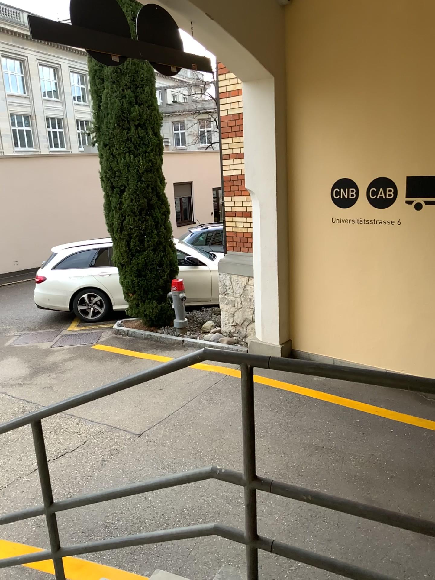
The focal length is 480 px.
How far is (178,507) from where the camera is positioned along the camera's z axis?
347 cm

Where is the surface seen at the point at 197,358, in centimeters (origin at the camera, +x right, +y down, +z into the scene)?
(-7, 26, 170)

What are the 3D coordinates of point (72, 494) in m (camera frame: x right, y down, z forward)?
(-1.15, 1.68, 3.84)

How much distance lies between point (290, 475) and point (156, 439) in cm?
130

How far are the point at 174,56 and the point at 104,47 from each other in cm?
78

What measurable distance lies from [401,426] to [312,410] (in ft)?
2.76

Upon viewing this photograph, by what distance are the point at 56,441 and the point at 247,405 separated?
141 inches

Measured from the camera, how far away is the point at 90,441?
14.9 ft

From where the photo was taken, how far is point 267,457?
13.4 feet

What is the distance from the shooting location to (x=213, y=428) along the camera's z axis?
4.54 m

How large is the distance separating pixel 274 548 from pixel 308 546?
5.59ft

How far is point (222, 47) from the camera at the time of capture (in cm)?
468

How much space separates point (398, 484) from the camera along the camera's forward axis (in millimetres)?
3686

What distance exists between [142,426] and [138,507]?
4.00 feet

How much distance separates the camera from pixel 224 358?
5.20ft

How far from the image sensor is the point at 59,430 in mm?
4824

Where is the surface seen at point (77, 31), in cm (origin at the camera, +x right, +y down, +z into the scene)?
(-102, -184, 350)

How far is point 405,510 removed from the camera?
354cm
